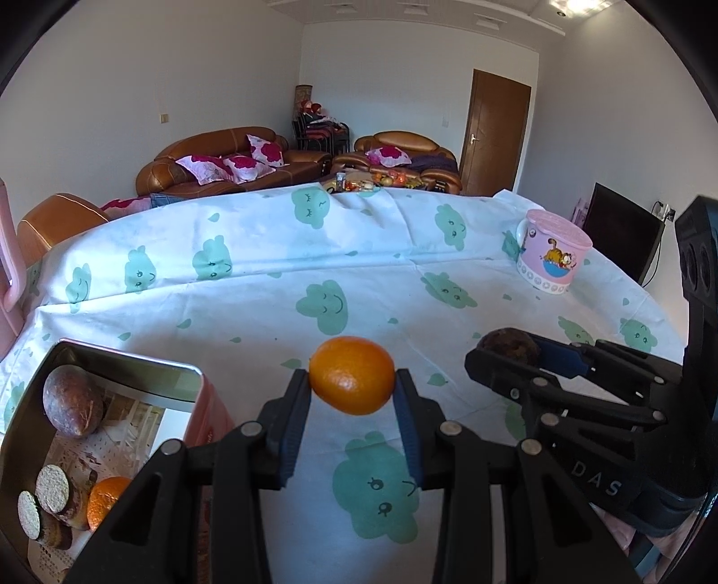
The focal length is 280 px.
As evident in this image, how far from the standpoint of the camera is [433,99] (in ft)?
9.58

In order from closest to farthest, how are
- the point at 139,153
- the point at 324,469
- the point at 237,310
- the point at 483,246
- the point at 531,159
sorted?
1. the point at 324,469
2. the point at 237,310
3. the point at 483,246
4. the point at 139,153
5. the point at 531,159

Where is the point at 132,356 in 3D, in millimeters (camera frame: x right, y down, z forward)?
(-124, 27, 117)

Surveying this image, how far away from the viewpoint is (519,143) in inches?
114.08

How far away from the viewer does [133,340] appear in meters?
0.18

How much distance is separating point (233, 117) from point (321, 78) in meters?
1.71

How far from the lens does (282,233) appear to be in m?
0.28

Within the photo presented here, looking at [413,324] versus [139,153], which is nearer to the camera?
[413,324]

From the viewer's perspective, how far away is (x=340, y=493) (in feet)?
0.39

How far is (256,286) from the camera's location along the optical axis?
25.1 cm

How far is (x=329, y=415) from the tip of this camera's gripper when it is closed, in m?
0.04

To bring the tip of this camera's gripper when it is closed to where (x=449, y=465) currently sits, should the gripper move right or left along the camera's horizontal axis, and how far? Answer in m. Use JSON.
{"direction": "right", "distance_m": 0.029}

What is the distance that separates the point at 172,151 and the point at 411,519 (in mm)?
2653

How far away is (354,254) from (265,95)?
12.439ft

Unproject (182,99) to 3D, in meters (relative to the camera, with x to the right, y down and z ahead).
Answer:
(-1.594, -1.966, 1.656)

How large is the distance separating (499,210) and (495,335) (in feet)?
1.05

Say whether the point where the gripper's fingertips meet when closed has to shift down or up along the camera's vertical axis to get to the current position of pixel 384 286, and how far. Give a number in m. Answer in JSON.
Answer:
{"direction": "up", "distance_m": 0.055}

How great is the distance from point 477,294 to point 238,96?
11.447ft

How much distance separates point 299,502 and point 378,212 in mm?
294

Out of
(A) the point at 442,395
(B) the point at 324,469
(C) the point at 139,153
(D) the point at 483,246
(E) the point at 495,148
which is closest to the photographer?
(B) the point at 324,469

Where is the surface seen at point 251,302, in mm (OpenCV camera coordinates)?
(-88, -4, 233)

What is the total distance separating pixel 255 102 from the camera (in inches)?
101.58

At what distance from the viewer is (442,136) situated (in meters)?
3.20

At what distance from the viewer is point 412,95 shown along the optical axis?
295.4 cm

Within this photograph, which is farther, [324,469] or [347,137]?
[347,137]

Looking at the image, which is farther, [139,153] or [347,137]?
[347,137]

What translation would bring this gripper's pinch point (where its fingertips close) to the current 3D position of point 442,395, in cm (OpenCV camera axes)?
(6.2, 2.5, 4.1)
